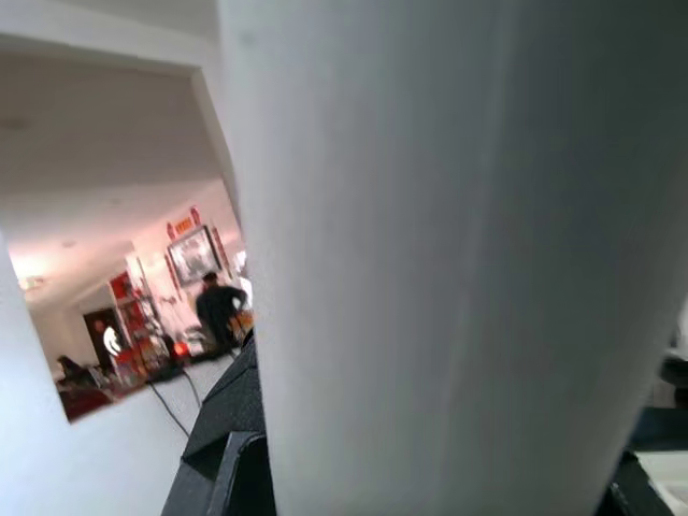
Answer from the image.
### Estimate depth: point <653, 110>.
Somewhere near 4.4 centimeters.

### Point <305, 436> — depth?
6.2 centimeters from the camera.

### distance from point <664, 219> to point <305, 436>?
Roughly 5.3 centimeters in a straight line.

### How long would a straight line from point <455, 499> to point <441, 130> be?
Close to 5.2 centimeters.

### Tell me the distance between point <646, 288> and point <653, 110>.
Roughly 2.0 centimeters in a straight line.

### Say the depth of point <646, 288>.
Roughly 4.9 centimeters from the viewpoint.

